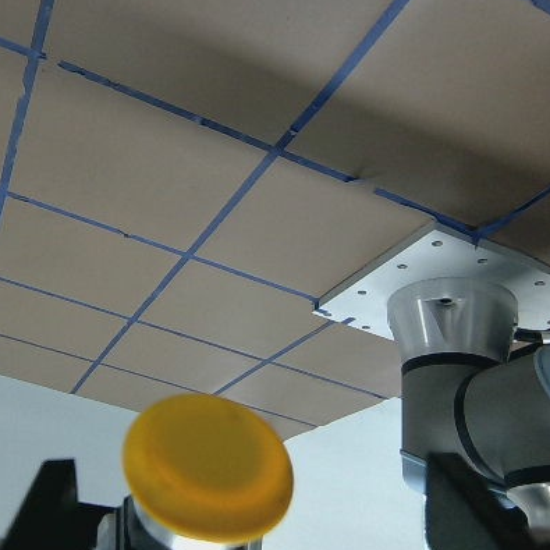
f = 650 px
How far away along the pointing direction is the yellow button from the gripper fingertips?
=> About 1.4 inches
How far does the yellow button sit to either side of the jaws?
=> Left 0.4 inches
